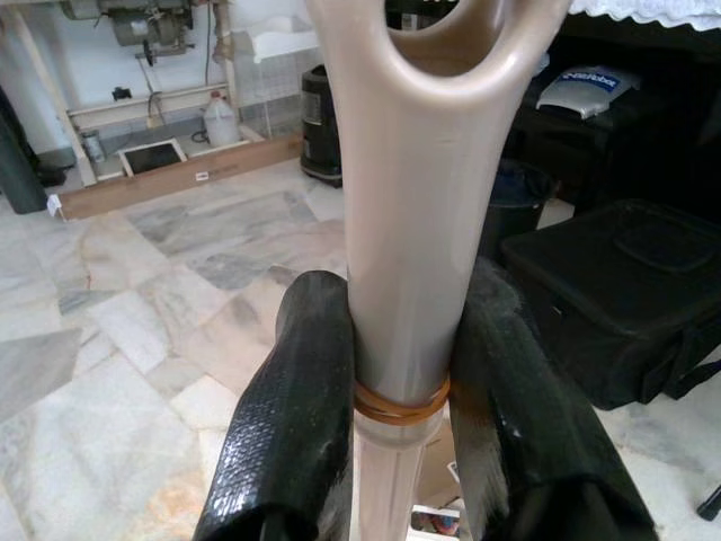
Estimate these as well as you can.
- depth of point (425, 416): 9.6 cm
- less depth (point (90, 272) vs point (172, 521)): point (172, 521)
- point (141, 354) to point (135, 302) straight line: 21.3 cm
- depth separation point (201, 422) to point (190, 344): 17.4 cm
